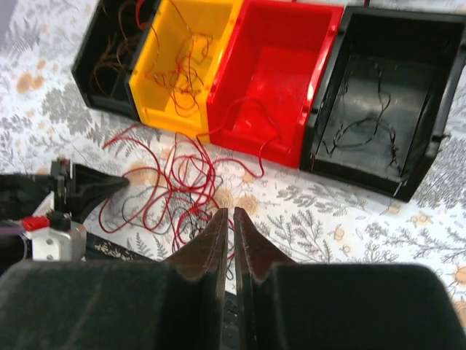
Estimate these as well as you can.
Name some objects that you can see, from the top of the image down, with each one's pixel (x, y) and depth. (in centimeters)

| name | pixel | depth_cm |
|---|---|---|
| black plastic bin | [113, 41] | 45.7 |
| red plastic bin | [271, 68] | 40.1 |
| yellow plastic bin | [174, 73] | 44.0 |
| red cable | [180, 80] | 44.7 |
| black plastic bin | [378, 114] | 34.3 |
| red cable | [191, 178] | 41.8 |

